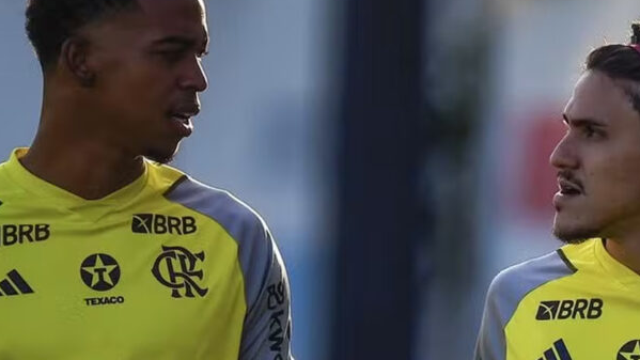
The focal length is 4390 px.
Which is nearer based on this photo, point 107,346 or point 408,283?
point 107,346

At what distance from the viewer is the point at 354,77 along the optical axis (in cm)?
2455

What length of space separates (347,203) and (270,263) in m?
14.3

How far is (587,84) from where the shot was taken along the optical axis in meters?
10.4

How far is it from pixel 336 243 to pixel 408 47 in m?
1.29

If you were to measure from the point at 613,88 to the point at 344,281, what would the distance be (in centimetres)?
1438

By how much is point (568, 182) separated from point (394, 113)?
14025 mm

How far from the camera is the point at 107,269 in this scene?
33.1 feet

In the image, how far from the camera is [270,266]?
1038cm

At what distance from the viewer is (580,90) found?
408 inches

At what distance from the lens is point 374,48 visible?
79.9ft

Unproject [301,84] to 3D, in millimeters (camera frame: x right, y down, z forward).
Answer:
(-104, -542, 25066)

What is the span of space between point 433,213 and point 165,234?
1387 cm

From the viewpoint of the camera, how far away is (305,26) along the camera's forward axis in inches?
991

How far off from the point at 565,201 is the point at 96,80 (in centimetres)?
112

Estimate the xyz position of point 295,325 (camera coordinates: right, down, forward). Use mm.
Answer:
(-139, 823, 24891)

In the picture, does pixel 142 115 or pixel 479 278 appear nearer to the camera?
pixel 142 115

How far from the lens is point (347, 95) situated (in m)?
24.6

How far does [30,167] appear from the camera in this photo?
403 inches

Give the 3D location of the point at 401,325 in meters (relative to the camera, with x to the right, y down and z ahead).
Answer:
(0.45, 0.80, 24.32)

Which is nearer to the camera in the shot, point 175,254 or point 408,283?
point 175,254
